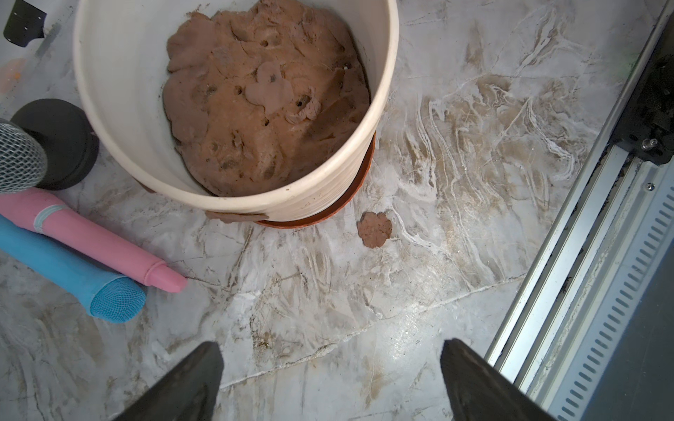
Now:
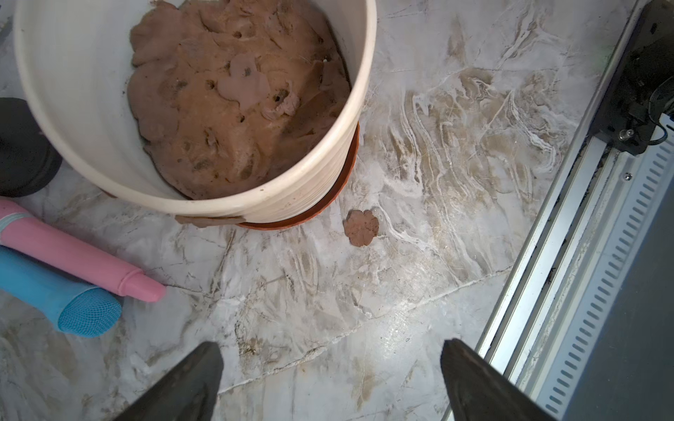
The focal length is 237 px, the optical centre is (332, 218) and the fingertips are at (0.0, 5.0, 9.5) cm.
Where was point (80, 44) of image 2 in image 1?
[125, 53]
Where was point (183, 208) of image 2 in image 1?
[214, 204]
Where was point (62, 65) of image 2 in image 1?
[110, 72]
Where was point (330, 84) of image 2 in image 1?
[350, 90]
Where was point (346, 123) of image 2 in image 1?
[367, 129]
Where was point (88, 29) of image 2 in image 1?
[132, 40]
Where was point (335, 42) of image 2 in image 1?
[356, 51]
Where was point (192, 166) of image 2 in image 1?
[219, 166]
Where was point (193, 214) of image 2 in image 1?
[223, 210]
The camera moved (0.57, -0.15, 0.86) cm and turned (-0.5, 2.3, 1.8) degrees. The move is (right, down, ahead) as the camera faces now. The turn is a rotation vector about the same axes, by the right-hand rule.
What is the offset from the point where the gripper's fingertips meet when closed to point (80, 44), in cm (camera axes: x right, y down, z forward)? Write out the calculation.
Same point in image 1: (125, 53)
Lens distortion: small
Corrected for the turn = (125, 53) rotated by (0.5, -2.3, -1.8) degrees = (101, 51)
Disparity in x = 101 - 80 = 21 px
Pixels from centre = 101 - 332 = -231 px
Depth = (focal length × move right - pixels from centre × move ahead) / disparity = (237 × 0.57 - (-231) × 0.86) / 21 = (135.09 - (-198.66)) / 21 = 333.75 / 21 = 15.9 cm
Right of the camera ≈ -16.9 cm
Down from the camera ≈ -11.0 cm
From the fingertips = (right, down, depth) - fingertips = (-16.9, -11.0, 15.9) - (0.0, 5.0, 9.5) = (-16.9, -16.0, 6.4) cm
Between the fingers? no
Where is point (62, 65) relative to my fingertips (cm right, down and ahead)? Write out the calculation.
Same point in image 1: (110, 72)
Lens distortion: small
Corrected for the turn = (110, 72) rotated by (0.5, -2.3, -1.8) degrees = (85, 71)
Disparity in x = 85 - 62 = 23 px
Pixels from centre = 85 - 332 = -247 px
Depth = (focal length × move right - pixels from centre × move ahead) / disparity = (237 × 0.57 - (-247) × 0.86) / 23 = (135.09 - (-212.42)) / 23 = 347.51 / 23 = 15.1 cm
Right of the camera ≈ -17.2 cm
Down from the camera ≈ -9.2 cm
From the fingertips = (right, down, depth) - fingertips = (-17.2, -9.2, 15.1) - (0.0, 5.0, 9.5) = (-17.2, -14.2, 5.6) cm
Between the fingers? no
